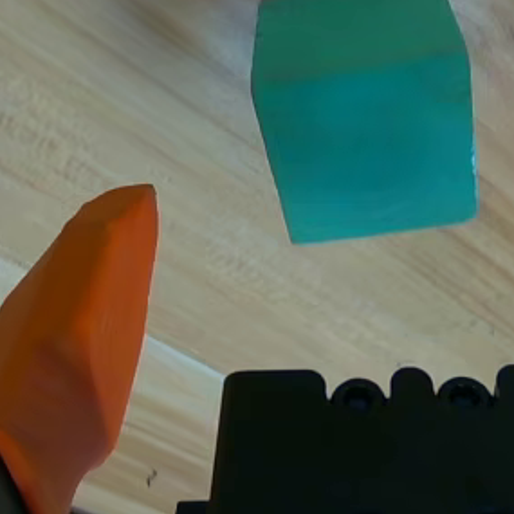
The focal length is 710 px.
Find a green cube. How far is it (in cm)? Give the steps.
Location: (363, 101)
Opposite edges: (260, 126), (470, 92)
Apparent size = √((470 − 260)² + (126 − 92)²) = 213 px
True size ≈ 4.0 cm
Depth = focal length × true size ÷ apparent size = 710 × 4.0 ÷ 213 = 13.3 cm
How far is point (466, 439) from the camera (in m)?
0.072
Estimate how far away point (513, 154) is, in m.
0.190
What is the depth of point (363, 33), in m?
0.139
